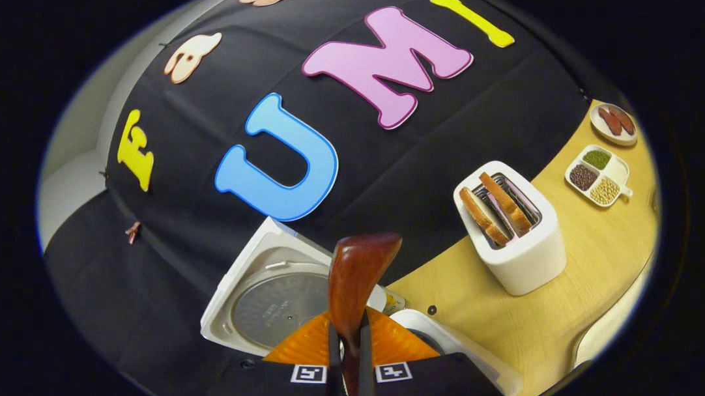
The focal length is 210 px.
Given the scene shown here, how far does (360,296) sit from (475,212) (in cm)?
22.3

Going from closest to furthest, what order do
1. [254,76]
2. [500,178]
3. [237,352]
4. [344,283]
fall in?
1. [344,283]
2. [500,178]
3. [254,76]
4. [237,352]

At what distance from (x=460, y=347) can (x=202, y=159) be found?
2.300 ft

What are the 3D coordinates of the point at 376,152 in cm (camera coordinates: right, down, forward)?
(5.8, -12.8, 49.8)

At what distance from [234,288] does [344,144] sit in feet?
1.370

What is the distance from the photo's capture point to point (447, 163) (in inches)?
19.48

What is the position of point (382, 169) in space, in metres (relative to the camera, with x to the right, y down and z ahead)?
(0.074, -0.083, 0.514)

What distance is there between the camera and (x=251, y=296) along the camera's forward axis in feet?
0.678

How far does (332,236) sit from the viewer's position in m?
0.575

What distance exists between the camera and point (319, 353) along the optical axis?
0.237 ft

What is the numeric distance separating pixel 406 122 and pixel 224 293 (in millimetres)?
516

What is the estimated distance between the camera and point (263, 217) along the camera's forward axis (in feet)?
1.723

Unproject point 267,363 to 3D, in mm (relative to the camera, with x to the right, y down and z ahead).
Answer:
(-35, 77, 54)

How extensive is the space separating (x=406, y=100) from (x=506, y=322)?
570 millimetres

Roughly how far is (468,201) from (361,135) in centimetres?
31.6

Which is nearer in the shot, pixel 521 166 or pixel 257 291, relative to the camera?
pixel 257 291

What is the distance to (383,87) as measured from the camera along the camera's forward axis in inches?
16.96

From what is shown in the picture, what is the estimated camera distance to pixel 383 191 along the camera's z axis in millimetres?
536

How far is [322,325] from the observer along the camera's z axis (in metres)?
0.103

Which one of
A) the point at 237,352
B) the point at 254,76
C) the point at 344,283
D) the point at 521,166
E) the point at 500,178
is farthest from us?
the point at 237,352

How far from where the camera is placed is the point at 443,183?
51.5 centimetres

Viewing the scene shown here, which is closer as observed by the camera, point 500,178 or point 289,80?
point 500,178
